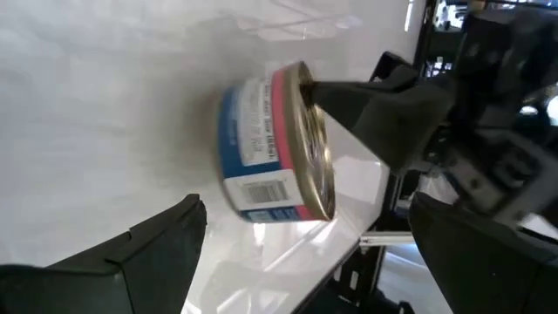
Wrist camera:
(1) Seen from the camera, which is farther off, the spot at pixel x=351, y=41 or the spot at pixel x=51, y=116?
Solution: spot at pixel x=351, y=41
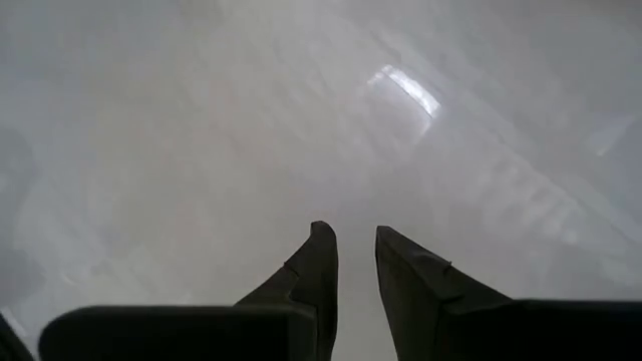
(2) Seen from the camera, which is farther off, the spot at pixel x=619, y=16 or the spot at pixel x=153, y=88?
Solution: spot at pixel x=153, y=88
